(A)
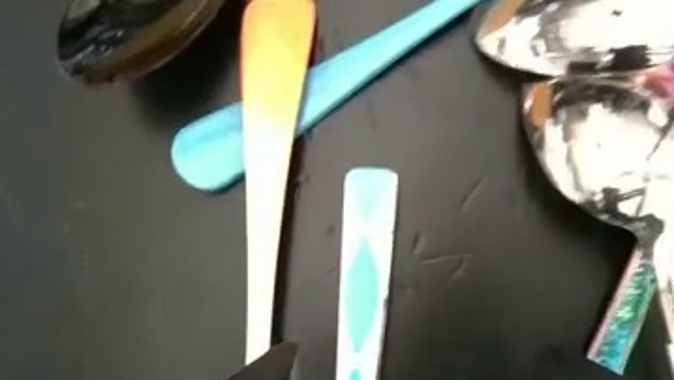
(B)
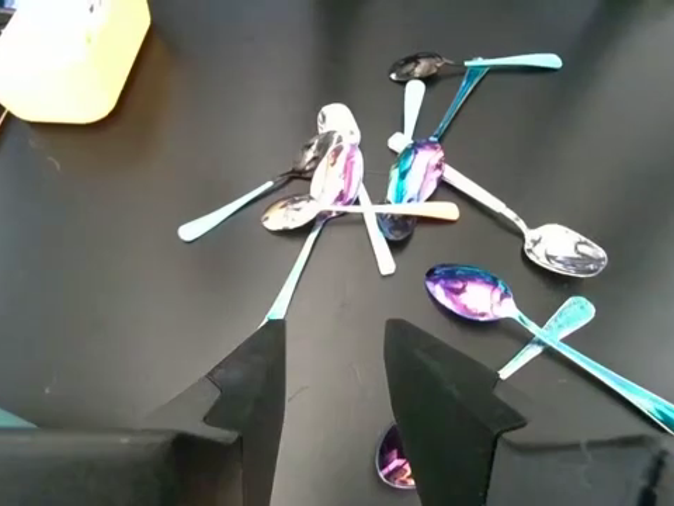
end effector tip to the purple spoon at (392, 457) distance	23.1 centimetres
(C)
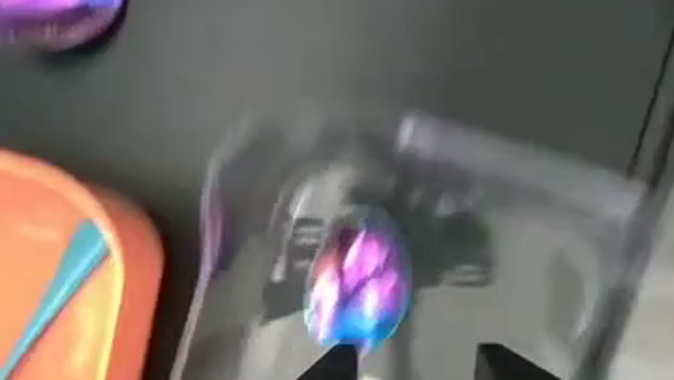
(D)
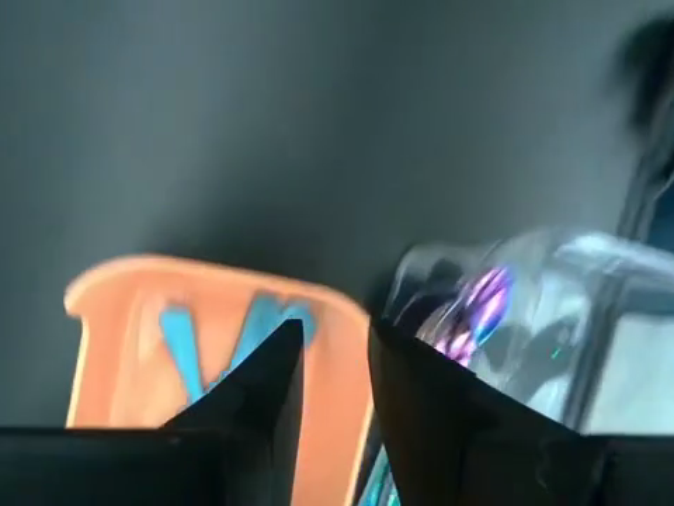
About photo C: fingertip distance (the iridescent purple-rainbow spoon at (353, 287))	15.3 centimetres
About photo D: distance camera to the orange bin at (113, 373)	26.4 centimetres
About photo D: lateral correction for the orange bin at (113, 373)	left: 11.5 centimetres
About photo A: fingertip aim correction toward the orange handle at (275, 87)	left: 3.0 centimetres / up: 4.5 centimetres
